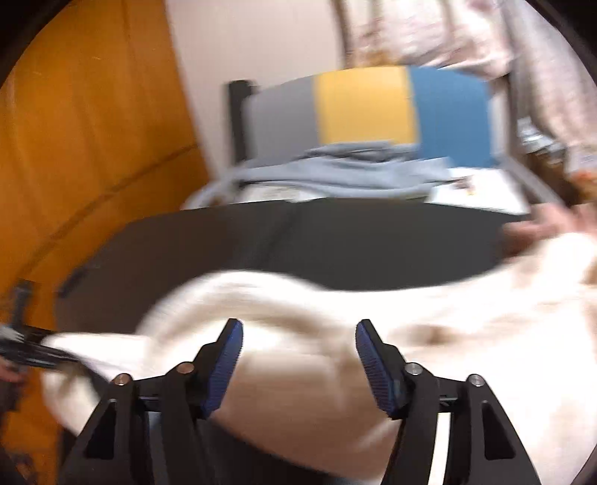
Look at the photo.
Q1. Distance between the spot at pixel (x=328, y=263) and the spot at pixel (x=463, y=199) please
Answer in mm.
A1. 539 mm

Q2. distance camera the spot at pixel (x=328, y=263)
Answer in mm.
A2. 326 mm

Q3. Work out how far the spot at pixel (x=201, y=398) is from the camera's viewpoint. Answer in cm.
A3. 6.2 cm

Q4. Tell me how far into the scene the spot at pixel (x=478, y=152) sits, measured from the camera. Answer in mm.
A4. 660 mm

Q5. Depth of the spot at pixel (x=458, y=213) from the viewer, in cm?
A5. 34.0 cm

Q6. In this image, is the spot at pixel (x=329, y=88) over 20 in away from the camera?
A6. yes

